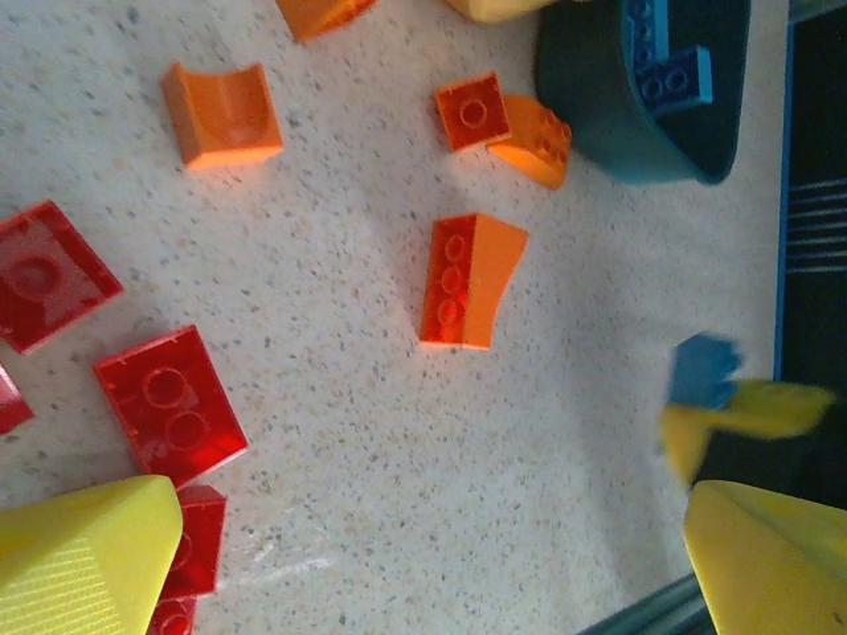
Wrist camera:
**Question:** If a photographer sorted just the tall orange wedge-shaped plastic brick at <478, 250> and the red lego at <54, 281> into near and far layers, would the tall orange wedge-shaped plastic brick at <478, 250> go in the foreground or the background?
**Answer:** the background

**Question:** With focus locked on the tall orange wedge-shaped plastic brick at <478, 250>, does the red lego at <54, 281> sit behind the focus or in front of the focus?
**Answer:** in front of the focus

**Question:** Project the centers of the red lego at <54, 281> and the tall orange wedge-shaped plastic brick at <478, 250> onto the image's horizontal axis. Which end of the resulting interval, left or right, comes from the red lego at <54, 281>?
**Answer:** left

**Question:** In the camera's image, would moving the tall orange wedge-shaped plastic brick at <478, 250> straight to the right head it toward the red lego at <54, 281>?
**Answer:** no

